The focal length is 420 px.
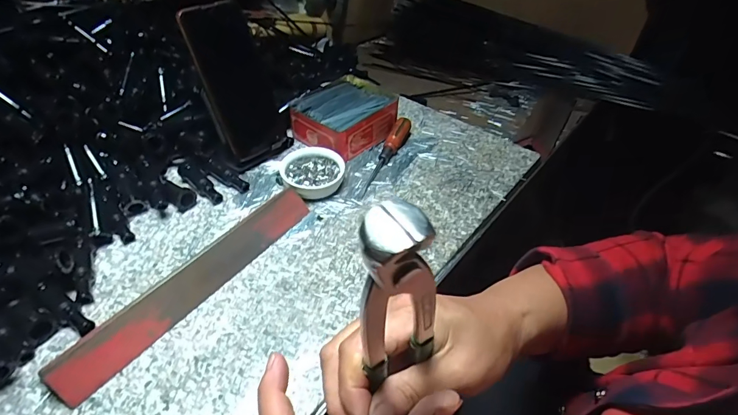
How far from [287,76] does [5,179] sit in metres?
0.347

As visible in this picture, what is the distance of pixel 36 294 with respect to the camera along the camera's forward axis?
362 millimetres

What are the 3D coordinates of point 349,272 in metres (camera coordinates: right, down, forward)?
(-0.019, 0.064, 0.410)

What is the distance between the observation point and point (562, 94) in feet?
2.302

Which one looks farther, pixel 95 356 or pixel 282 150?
pixel 282 150

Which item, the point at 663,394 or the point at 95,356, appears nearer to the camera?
the point at 663,394

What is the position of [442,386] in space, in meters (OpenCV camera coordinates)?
(0.039, 0.095, 0.220)

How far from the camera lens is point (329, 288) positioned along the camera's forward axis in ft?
1.300

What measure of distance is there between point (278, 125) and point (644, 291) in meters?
0.432

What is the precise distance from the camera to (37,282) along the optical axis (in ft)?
1.200

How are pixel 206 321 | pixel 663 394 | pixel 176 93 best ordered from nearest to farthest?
pixel 663 394
pixel 206 321
pixel 176 93

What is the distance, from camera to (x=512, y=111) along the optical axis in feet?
2.278

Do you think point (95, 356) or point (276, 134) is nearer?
point (95, 356)

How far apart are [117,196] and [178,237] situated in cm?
8.9

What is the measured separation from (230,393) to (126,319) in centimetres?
10.6

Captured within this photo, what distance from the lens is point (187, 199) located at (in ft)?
1.518

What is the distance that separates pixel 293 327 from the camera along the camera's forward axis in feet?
1.192

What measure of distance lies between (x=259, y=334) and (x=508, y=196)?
32.5 cm

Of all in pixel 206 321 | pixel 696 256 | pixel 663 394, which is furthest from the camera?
pixel 206 321

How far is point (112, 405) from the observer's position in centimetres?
31.3

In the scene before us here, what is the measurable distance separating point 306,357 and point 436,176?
0.281 meters

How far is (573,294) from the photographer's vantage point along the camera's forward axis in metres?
0.296

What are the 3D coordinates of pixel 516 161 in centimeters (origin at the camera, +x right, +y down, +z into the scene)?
(19.5, -6.1, 55.1)
